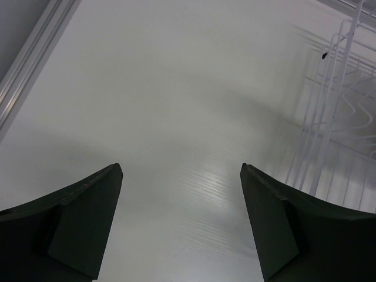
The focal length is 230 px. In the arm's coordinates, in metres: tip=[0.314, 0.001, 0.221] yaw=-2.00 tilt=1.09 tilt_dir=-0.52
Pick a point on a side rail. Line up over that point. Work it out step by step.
Side rail: at (29, 64)
Going straight down, the gripper lands at: (162, 181)
Error right in the picture ≈ -0.210 m
Error up in the picture ≈ 0.181 m
Picture right, in the arm's axes = (cos(yaw), sin(yaw)) = (cos(-2.00), sin(-2.00)) = (-0.416, -0.909)
Picture up, in the arm's axes = (-sin(yaw), cos(yaw)) = (0.909, -0.416)
Move = error right * picture right + error up * picture up = -0.210 * (-0.416, -0.909) + 0.181 * (0.909, -0.416) = (0.252, 0.116) m
Goal = tip + move = (0.314, 0.001) + (0.252, 0.116) = (0.566, 0.117) m
Length of the move = sqrt(0.252^2 + 0.116^2) = 0.277 m
Lined up before moving (within 0.02 m)? 0.277 >= 0.02, so no
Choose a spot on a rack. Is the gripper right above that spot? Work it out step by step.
Rack: at (335, 147)
Going straight down, the gripper lands at: (162, 181)
Error right in the picture ≈ 0.301 m
Error up in the picture ≈ 0.059 m
Picture right, in the arm's axes = (cos(yaw), sin(yaw)) = (cos(-2.00), sin(-2.00)) = (-0.416, -0.909)
Picture up, in the arm's axes = (-sin(yaw), cos(yaw)) = (0.909, -0.416)
Move = error right * picture right + error up * picture up = 0.301 * (-0.416, -0.909) + 0.059 * (0.909, -0.416) = (-0.072, -0.298) m
Goal = tip + move = (0.314, 0.001) + (-0.072, -0.298) = (0.242, -0.297) m
Length of the move = sqrt((-0.072)^2 + (-0.298)^2) = 0.307 m
Lined up (within 0.02 m)? 0.307 >= 0.02, so no
